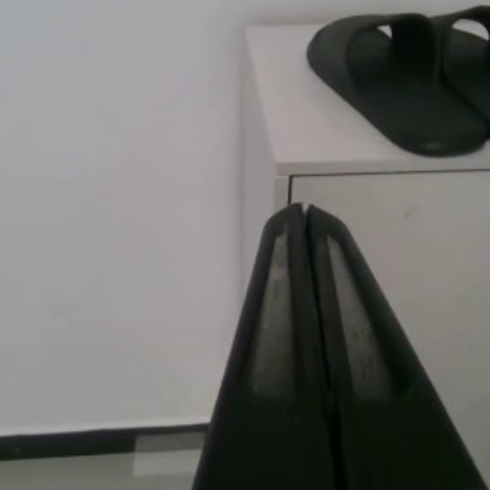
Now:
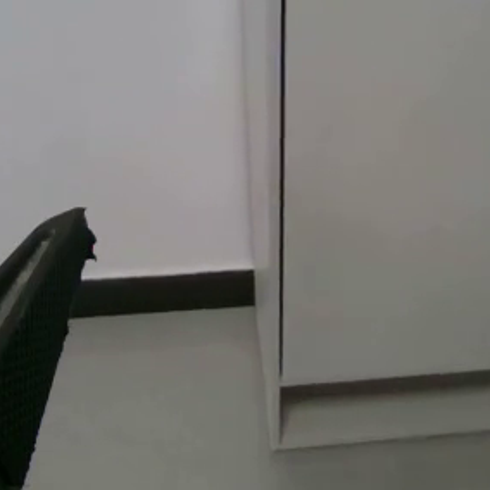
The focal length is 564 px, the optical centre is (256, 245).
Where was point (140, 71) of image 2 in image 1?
[153, 297]
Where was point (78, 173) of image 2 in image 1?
[95, 361]
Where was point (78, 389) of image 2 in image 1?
out of view
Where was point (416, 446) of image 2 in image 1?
out of view
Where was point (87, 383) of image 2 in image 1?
out of view
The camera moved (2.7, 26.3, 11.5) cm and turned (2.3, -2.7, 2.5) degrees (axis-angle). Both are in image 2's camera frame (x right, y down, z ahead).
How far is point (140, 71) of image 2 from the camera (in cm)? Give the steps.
In image 1: (153, 297)
Lens distortion: small
With the camera's turn undone = (153, 297) rotated by (-2.3, 2.7, -2.5) degrees = (183, 323)
Parallax in y = 323 - 71 = 252 px
Pixels from centre = 323 - 245 = 78 px
Depth = (focal length * move down - pixels from centre * move ahead) / parallax = (564 * 26.3 - 78 * 11.5) / 252 = (14833.2 - 897) / 252 = 13936.2 / 252 = 55.3 cm
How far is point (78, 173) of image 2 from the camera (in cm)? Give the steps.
In image 1: (95, 361)
Lens distortion: small
With the camera's turn undone = (95, 361) rotated by (-2.3, 2.7, -2.5) degrees = (128, 390)
Parallax in y = 390 - 173 = 217 px
Pixels from centre = 390 - 245 = 145 px
Depth = (focal length * move down - pixels from centre * move ahead) / parallax = (564 * 26.3 - 145 * 11.5) / 217 = (14833.2 - 1667.5) / 217 = 13165.7 / 217 = 60.7 cm
